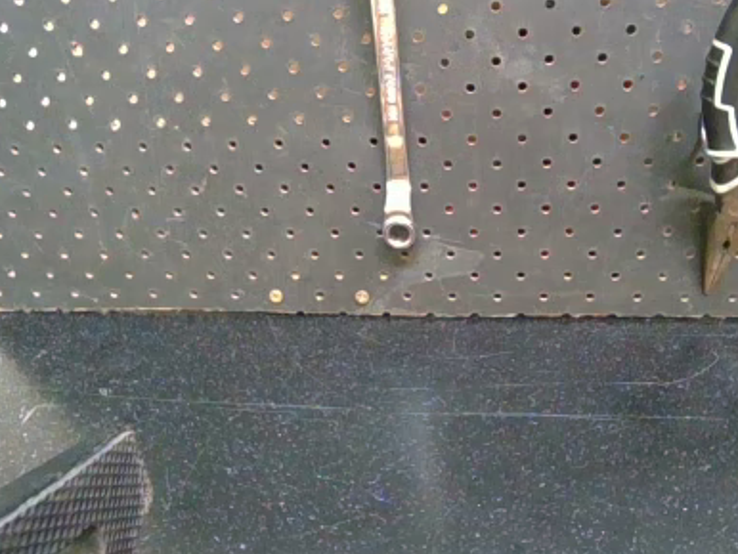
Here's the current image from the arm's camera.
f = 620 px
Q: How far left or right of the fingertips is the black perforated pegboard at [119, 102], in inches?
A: Left 7.3 inches
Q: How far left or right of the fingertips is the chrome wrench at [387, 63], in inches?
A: Left 1.4 inches
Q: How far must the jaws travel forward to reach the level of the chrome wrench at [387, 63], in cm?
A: Approx. 24.0 centimeters
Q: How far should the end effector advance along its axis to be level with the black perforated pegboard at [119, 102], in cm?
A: Approx. 25.2 centimeters
